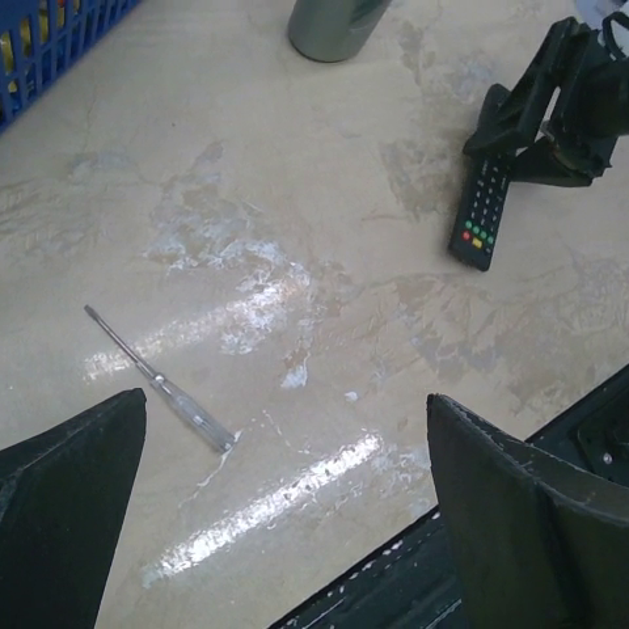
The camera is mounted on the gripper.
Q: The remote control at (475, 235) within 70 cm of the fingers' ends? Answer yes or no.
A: Yes.
